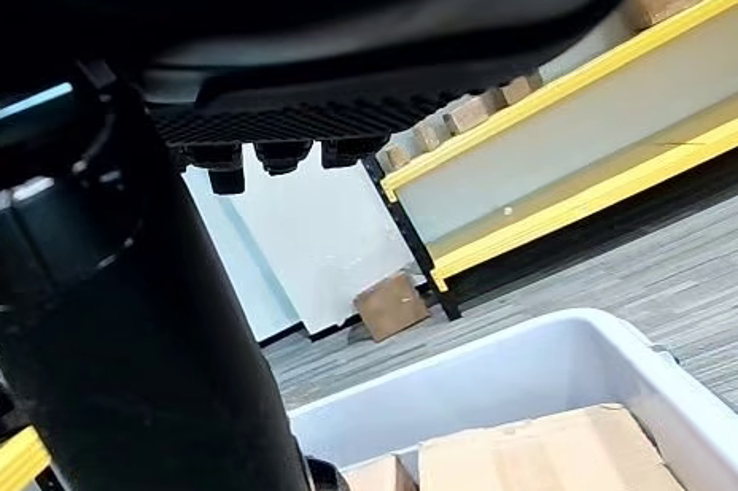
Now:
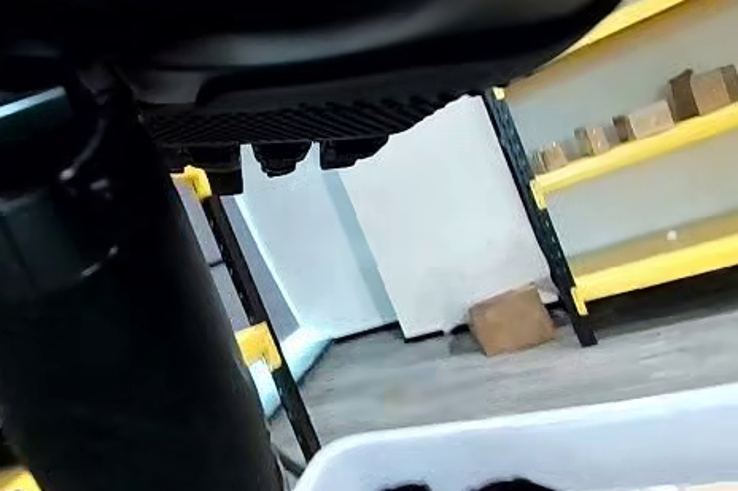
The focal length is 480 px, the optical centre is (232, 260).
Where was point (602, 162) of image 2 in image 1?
[436, 158]
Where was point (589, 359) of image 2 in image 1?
[456, 330]
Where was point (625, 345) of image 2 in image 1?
[482, 313]
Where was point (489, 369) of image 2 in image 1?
[379, 353]
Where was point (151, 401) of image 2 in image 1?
on the gripper
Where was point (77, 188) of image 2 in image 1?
on the gripper
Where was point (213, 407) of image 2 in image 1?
on the gripper
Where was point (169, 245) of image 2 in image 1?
on the gripper
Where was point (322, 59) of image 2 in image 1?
on the gripper
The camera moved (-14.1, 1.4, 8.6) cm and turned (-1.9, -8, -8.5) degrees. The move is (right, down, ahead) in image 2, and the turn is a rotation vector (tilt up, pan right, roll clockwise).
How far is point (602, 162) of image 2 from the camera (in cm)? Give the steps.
Match in image 1: (436, 158)
Lens distortion: small
Corrected for the turn = (436, 158) rotated by (1.9, 8, 8.5) degrees = (538, 172)
Disparity in x = 538 - 602 = -64 px
Pixels from centre = 538 - 232 = 306 px
Depth = (focal length * move right - pixels from centre * move ahead) / disparity = (480 * (-14.1) - 306 * 8.6) / (-64) = (-6768 - 2631.6) / (-64) = -9399.6 / (-64) = 146.9 cm
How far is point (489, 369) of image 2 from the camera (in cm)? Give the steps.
Match in image 1: (379, 353)
Lens distortion: small
Corrected for the turn = (379, 353) rotated by (1.9, 8, 8.5) degrees = (439, 368)
Disparity in x = 439 - 489 = -50 px
Pixels from centre = 439 - 232 = 207 px
Depth = (focal length * move right - pixels from centre * move ahead) / disparity = (480 * (-14.1) - 207 * 8.6) / (-50) = (-6768 - 1780.2) / (-50) = -8548.2 / (-50) = 171.0 cm
